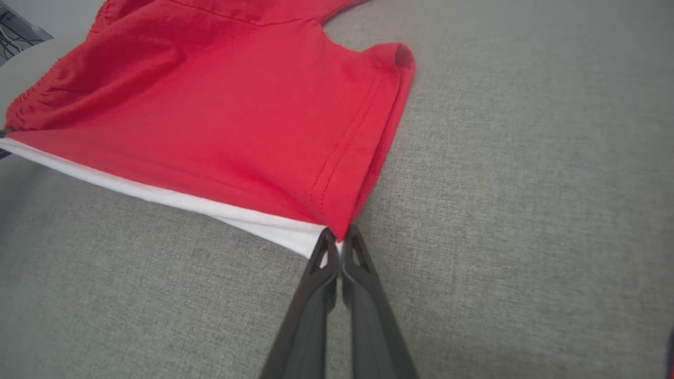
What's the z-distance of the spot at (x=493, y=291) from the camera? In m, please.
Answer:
The spot at (x=493, y=291) sits about 0.115 m away.
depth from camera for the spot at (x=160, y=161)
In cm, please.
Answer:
The spot at (x=160, y=161) sits about 16.7 cm away.
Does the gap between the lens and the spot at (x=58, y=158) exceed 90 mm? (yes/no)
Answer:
yes
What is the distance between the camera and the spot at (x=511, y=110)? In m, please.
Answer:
The depth is 0.155 m.
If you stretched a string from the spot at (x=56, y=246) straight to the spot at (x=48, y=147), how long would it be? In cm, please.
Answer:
Estimated: 7.3 cm.
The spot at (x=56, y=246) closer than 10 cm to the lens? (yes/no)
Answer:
no
